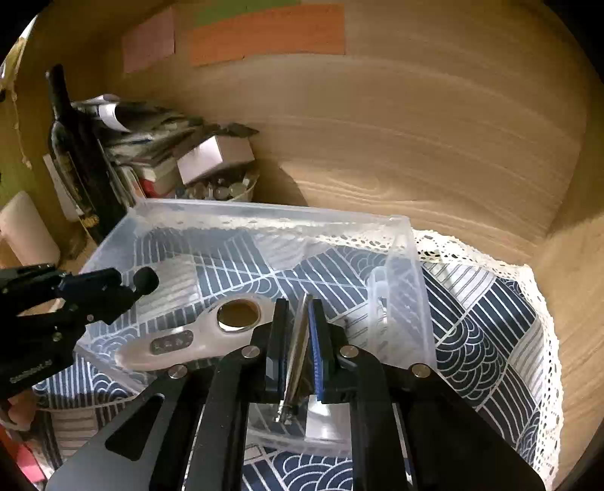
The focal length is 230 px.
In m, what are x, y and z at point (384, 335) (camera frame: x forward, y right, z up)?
(0.174, 0.072, -0.070)

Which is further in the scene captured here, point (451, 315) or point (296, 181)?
point (296, 181)

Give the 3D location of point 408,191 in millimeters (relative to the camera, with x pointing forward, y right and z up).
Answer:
(250, 133, 71)

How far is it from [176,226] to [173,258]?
0.037 meters

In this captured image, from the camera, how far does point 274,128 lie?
10.21 inches

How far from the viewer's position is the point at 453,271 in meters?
0.205

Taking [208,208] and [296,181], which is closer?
[208,208]

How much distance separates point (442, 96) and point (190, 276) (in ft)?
1.050

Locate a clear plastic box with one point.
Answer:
(264,212)

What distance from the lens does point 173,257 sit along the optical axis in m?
0.243

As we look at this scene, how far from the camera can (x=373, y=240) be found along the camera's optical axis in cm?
20.2

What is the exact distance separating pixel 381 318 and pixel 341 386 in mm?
134

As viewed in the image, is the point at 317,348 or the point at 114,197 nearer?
the point at 317,348

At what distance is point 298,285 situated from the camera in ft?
0.709

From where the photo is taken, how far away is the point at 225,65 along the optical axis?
8.36 inches

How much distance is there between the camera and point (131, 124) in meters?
0.208

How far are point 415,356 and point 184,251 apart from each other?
24.8 cm

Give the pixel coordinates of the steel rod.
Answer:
(298, 340)

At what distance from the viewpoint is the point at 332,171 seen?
10.73 inches
